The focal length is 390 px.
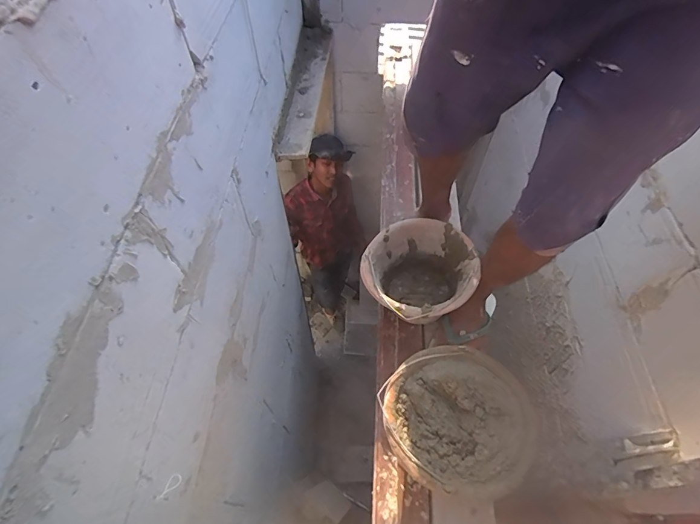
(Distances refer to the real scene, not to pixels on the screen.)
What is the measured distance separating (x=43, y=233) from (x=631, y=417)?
3.257 ft

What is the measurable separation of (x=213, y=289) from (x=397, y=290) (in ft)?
1.611

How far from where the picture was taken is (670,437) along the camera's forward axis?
2.218 feet

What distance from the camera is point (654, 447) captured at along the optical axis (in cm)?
70.5

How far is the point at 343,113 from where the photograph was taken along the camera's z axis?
193.4cm

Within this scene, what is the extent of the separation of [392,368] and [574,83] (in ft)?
2.154

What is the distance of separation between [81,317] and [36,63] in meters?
0.214

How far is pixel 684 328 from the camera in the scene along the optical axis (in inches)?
26.27

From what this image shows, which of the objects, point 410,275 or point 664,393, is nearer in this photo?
point 664,393

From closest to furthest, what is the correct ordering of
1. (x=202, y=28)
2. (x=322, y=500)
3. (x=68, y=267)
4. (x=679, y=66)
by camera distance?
1. (x=68, y=267)
2. (x=679, y=66)
3. (x=202, y=28)
4. (x=322, y=500)

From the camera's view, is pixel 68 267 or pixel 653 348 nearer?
pixel 68 267

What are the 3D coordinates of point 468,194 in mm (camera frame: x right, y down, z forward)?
(629, -362, 2053)

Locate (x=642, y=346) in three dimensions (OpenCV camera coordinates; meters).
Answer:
(0.583, 0.168, 0.768)

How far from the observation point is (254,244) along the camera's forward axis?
3.146ft

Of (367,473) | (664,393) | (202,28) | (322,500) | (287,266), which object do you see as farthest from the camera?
(367,473)

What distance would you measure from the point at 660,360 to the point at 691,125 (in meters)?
0.479

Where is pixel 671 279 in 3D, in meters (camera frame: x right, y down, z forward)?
(0.584, 0.032, 0.699)

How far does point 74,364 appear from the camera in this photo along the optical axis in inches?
13.82

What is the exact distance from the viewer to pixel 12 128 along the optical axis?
286 mm

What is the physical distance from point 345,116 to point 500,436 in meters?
1.692

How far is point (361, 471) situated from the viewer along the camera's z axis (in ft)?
8.024

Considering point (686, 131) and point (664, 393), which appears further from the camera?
point (664, 393)

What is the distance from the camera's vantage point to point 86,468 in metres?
0.374
